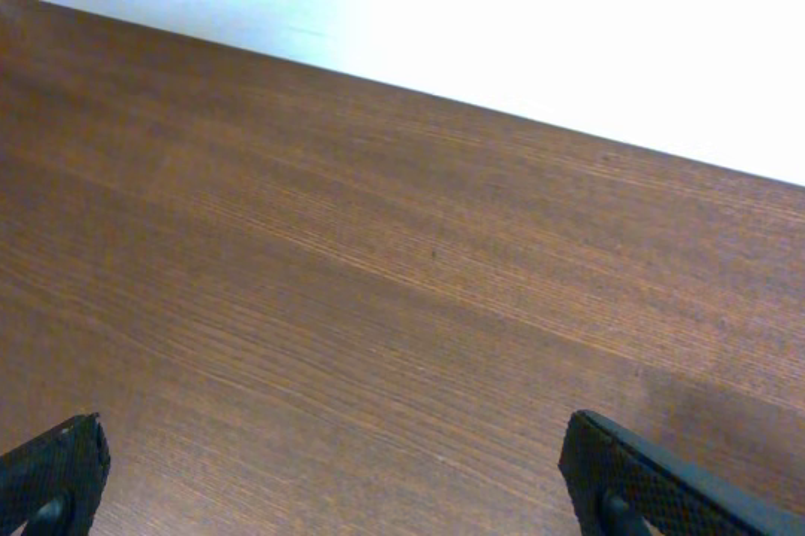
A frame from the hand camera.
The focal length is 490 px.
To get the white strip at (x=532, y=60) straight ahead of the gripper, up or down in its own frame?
To aim directly at the white strip at (x=532, y=60), the end effector must shift, in its own frame, up.

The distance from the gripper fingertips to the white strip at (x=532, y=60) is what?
The distance separating the white strip at (x=532, y=60) from the fingertips is 30.0 centimeters.

